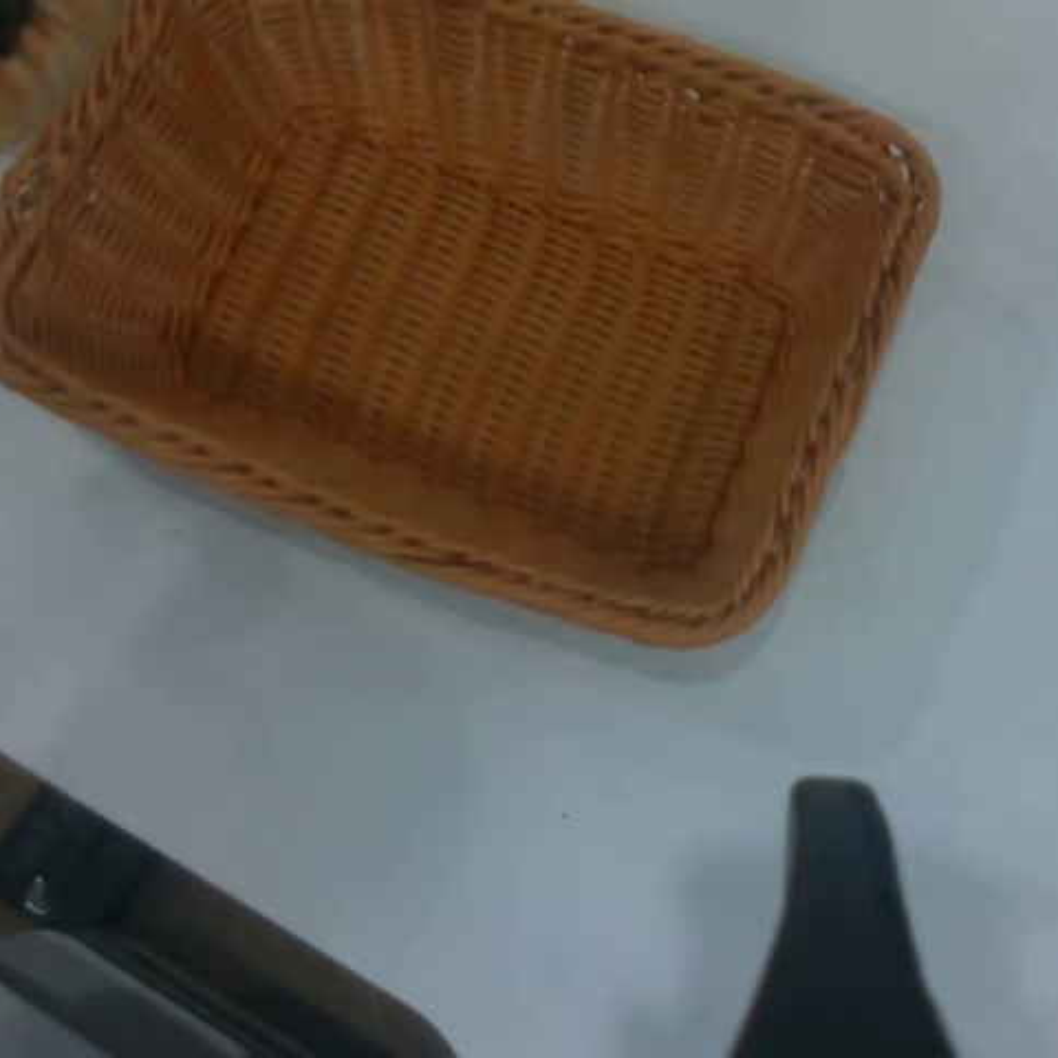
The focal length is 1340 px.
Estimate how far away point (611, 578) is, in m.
0.465
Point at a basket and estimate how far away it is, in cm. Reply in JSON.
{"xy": [516, 292], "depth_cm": 52.8}
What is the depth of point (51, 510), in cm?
52.7
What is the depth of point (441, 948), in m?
0.486
